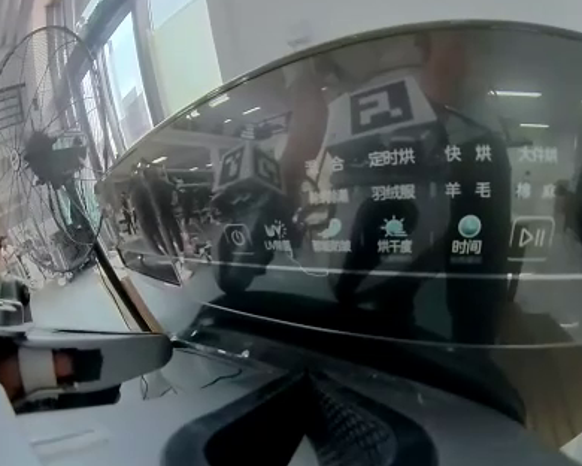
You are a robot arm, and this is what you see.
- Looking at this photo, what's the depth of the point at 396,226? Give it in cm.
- 8.3 centimetres
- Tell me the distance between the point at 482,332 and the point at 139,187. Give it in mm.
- 246 millimetres
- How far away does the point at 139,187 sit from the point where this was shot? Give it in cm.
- 16.7 centimetres
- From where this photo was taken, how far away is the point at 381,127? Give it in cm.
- 7.3 centimetres
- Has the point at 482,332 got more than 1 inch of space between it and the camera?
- yes
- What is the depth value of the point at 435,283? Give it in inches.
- 3.3 inches
